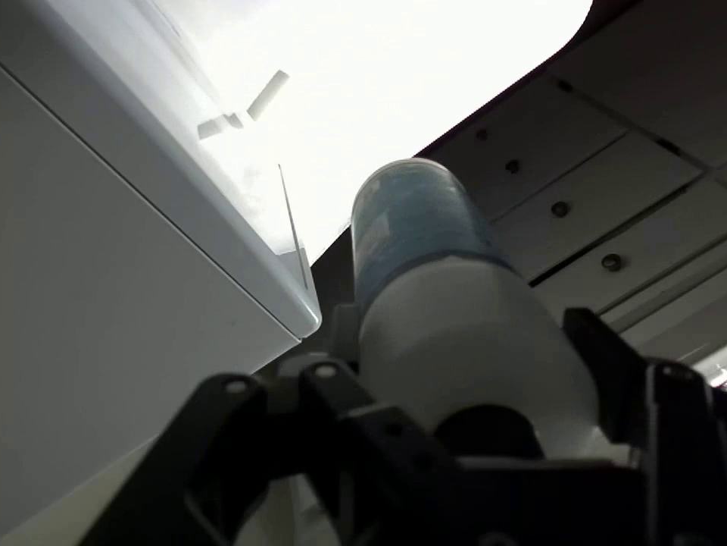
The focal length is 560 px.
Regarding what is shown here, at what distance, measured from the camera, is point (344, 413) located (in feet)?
0.334

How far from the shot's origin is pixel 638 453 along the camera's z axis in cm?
9.4

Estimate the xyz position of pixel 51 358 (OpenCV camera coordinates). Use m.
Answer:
(-0.224, 0.061, 0.396)

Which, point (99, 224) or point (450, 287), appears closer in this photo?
point (450, 287)

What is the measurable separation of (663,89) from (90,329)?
111.3 cm

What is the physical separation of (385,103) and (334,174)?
0.346 ft

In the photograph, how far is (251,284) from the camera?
0.393 metres

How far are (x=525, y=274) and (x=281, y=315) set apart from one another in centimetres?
65.5

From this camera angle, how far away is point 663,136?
1.005 m

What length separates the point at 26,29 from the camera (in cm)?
27.8

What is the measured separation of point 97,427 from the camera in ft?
1.457

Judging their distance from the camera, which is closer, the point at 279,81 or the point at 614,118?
the point at 279,81

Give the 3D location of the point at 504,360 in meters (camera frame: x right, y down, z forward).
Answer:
(0.034, 0.021, 0.134)

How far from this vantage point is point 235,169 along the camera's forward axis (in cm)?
43.5

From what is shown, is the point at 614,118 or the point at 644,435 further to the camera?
the point at 614,118

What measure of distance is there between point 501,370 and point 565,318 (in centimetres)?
3.8

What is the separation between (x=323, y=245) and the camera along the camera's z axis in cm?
74.4
